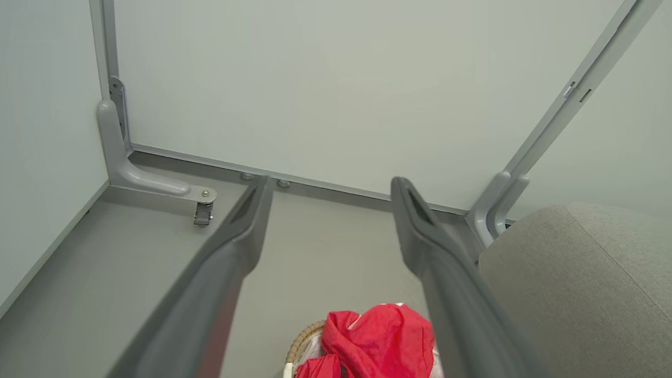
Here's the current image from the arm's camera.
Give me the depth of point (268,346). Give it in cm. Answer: The depth is 51.4 cm.
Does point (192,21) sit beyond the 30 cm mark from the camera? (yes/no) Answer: Yes
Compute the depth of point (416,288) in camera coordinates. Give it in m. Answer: 0.722 m from the camera.
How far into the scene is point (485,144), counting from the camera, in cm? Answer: Approximately 76.1 cm.
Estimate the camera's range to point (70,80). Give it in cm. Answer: Its depth is about 41.0 cm.
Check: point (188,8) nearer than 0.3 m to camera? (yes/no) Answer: No
